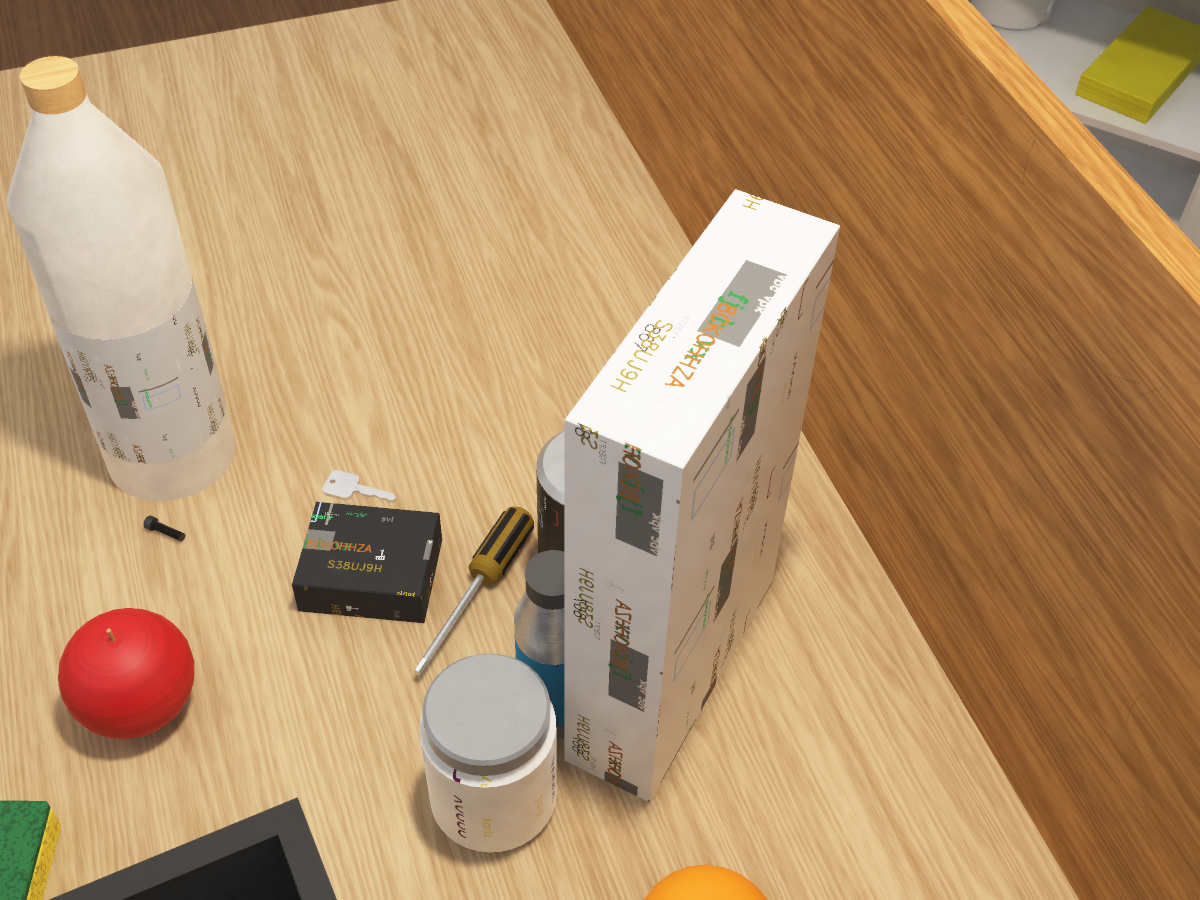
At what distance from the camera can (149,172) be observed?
81.3cm

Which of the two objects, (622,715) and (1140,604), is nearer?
(1140,604)

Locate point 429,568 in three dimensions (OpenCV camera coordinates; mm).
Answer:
(-108, 75, 909)

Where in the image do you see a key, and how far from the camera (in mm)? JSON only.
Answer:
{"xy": [351, 486], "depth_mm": 976}

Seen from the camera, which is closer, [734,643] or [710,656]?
[710,656]

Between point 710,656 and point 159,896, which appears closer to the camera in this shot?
point 159,896

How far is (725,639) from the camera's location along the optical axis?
0.853 meters

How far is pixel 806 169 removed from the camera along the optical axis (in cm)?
90.3

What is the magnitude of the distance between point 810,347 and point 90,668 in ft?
1.438

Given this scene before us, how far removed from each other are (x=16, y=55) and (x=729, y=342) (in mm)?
2079

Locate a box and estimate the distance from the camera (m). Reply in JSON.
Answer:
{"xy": [685, 485], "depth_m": 0.615}

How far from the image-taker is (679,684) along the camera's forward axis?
30.50 inches

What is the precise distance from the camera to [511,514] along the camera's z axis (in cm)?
93.9

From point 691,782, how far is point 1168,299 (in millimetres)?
400

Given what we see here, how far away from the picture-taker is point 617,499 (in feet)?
2.092

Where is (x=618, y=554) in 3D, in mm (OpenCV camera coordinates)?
(9, 49, 668)

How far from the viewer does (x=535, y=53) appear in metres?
1.313

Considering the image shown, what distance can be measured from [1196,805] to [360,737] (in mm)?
461

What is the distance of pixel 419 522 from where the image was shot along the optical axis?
0.923 metres
